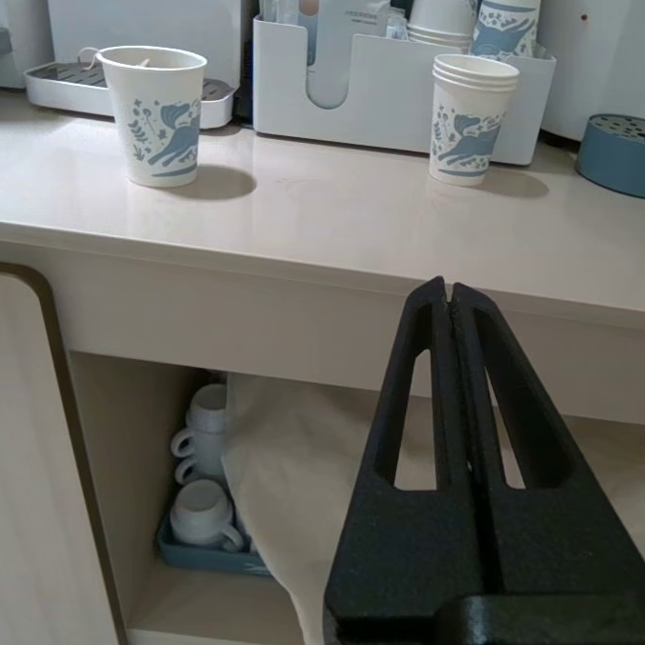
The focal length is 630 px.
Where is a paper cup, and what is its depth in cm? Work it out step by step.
Location: (476, 86)
Edges: (451, 184), (479, 58)
Apparent size = √((479 - 451)² + (184 - 58)²) = 129 px
Actual size ≈ 11.1 cm
Depth = focal length × actual size / apparent size = 630 × 11.1 / 129 = 54.2 cm
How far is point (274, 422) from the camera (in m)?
0.716
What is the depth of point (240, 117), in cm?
63.3
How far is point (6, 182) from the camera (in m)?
0.450
